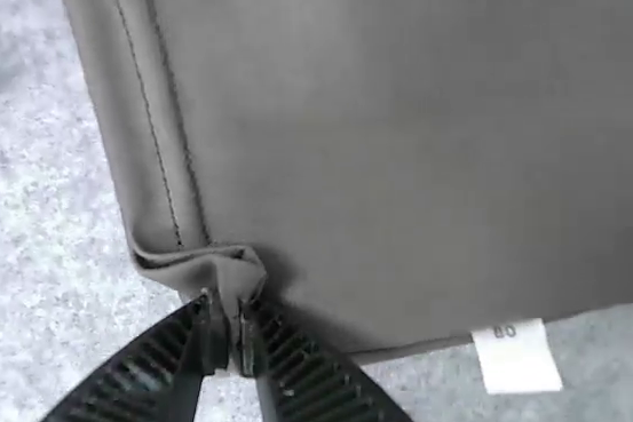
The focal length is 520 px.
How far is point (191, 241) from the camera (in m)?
0.127
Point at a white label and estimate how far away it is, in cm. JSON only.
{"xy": [516, 355], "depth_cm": 13.7}
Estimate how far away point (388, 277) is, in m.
0.126
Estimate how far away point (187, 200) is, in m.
0.125
